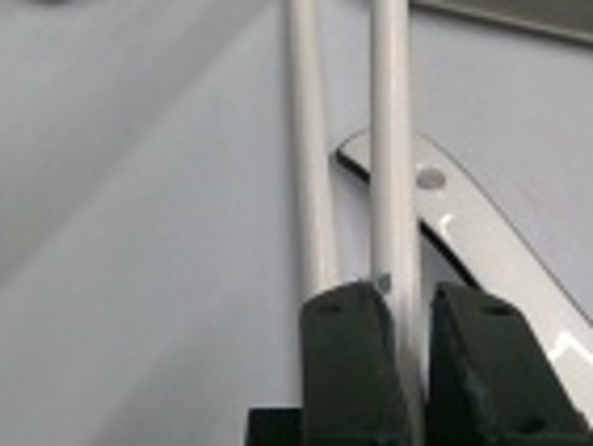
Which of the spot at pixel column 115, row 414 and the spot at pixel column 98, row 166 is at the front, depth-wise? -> Should be the spot at pixel column 115, row 414.
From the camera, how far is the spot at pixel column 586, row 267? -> 17.9 cm or so.
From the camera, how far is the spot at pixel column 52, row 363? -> 15.3 cm from the camera.
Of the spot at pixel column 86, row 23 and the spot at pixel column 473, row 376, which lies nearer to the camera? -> Closer: the spot at pixel column 473, row 376
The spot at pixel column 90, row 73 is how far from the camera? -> About 18.7 cm from the camera.
